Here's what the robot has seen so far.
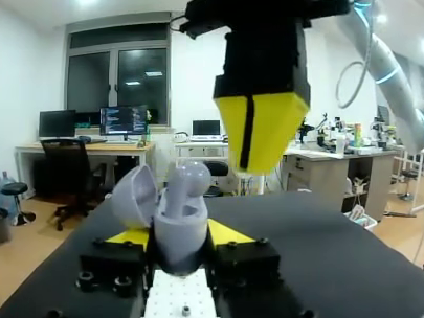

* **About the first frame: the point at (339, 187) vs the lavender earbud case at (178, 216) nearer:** The lavender earbud case at (178, 216)
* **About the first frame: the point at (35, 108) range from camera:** 2.17 meters
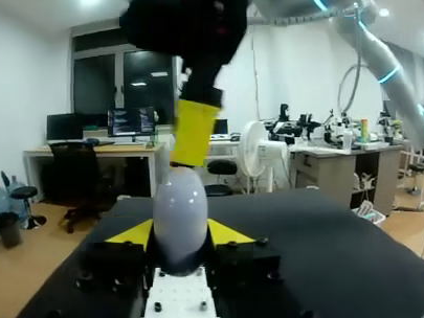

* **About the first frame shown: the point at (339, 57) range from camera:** 2.64 meters
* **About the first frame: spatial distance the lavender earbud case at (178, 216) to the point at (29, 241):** 2.05 meters
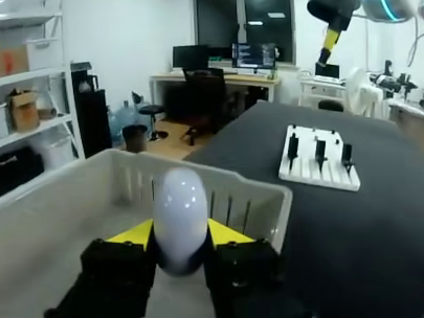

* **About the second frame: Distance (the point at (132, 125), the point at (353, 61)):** 3.33 meters
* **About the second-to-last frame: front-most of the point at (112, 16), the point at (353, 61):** The point at (112, 16)
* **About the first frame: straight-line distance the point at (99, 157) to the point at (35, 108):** 1.26 meters
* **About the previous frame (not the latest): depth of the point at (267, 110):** 2.78 meters
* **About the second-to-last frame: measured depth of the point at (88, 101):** 2.72 meters
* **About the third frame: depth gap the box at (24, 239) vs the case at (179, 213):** 0.08 meters
